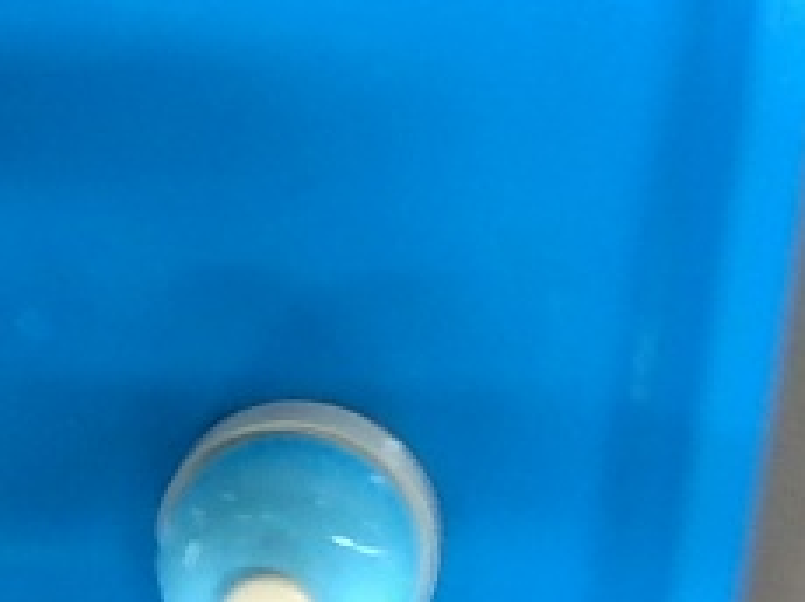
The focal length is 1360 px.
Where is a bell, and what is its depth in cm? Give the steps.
Pixel: (299, 540)
Endpoints: (159, 547), (439, 547)
Span in the image = 439 - 159 = 280 px
Real span ≈ 6.2 cm
Distance from the camera = focal length * real span / span in the image = 1360 * 6.2 / 280 = 30.1 cm
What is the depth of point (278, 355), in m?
0.32
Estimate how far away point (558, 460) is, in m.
0.32
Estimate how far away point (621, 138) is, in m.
0.30
